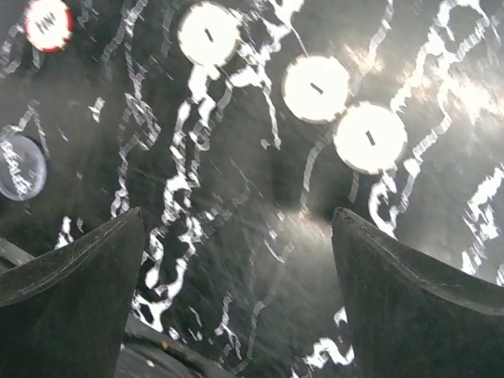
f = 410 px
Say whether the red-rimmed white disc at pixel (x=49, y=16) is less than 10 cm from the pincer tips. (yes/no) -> no
